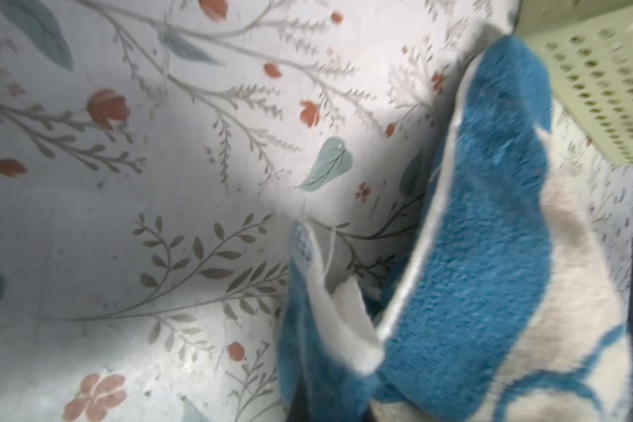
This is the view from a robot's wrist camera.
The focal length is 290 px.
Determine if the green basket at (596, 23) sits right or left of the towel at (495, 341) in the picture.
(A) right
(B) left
A
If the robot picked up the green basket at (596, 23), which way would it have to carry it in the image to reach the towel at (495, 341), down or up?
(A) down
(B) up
A
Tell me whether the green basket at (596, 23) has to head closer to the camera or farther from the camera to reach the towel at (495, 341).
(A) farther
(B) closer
B
